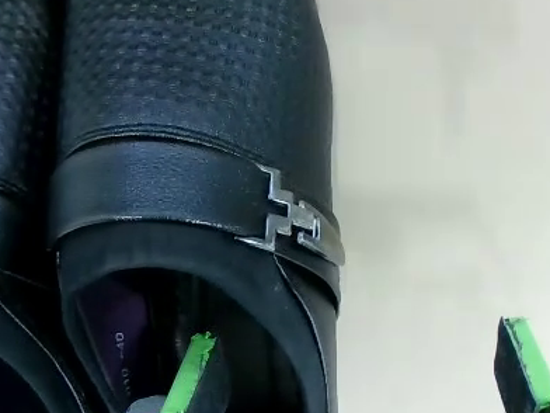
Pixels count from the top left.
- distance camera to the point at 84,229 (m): 0.116
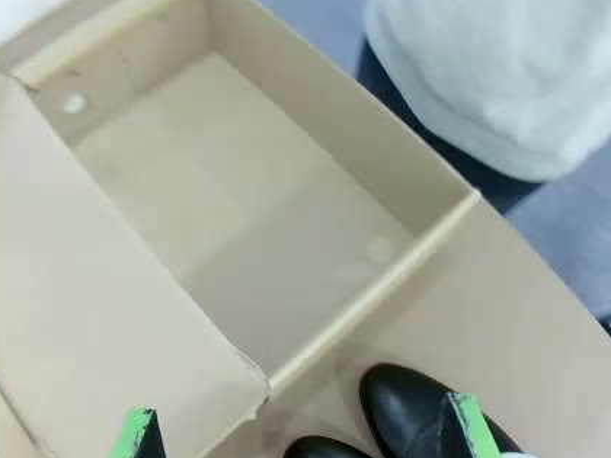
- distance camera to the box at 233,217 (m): 0.483
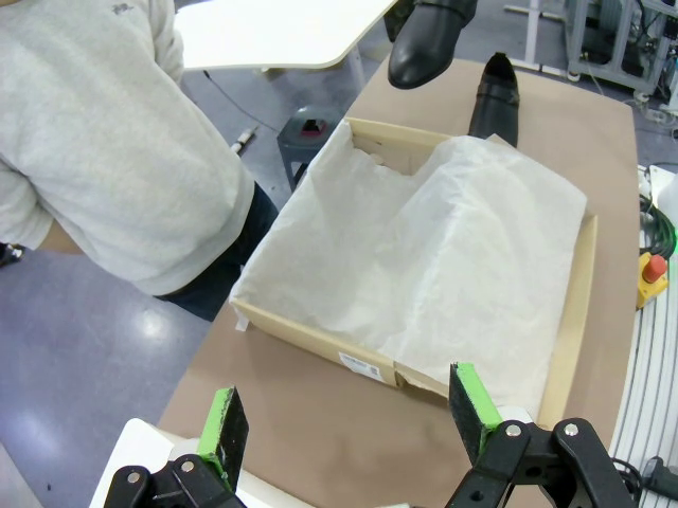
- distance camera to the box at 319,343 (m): 0.423
